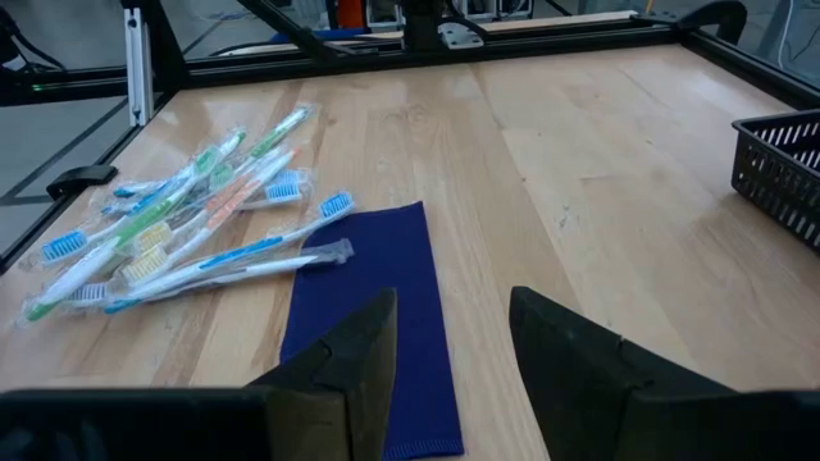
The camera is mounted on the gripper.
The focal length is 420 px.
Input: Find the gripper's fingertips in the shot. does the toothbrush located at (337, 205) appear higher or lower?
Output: In the shot, the toothbrush located at (337, 205) appears higher than the gripper's fingertips.
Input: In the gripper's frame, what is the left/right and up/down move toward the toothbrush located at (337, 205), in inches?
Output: You'd move 2.8 inches left and 1.6 inches down.
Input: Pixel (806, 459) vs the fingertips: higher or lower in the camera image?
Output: Pixel (806, 459) is lower in the camera image.
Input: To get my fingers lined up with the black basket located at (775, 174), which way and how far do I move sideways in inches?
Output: That's 9.3 inches right.
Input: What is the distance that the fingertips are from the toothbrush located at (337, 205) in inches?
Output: approx 9.3 inches
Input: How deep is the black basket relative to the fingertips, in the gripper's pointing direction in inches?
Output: 7.1 inches from the fingertips.
